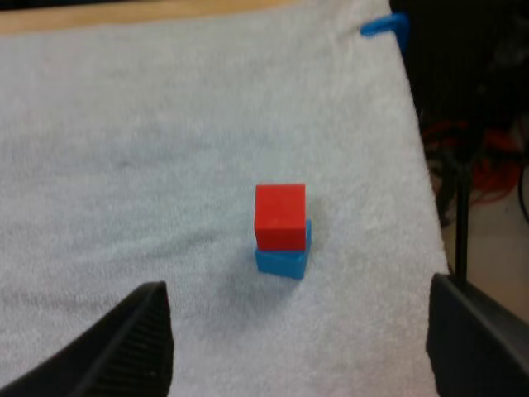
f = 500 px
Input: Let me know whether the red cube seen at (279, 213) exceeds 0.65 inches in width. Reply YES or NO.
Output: YES
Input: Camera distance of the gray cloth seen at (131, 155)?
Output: Approx. 20.0 inches
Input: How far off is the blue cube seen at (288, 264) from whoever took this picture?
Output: Approx. 16.4 inches
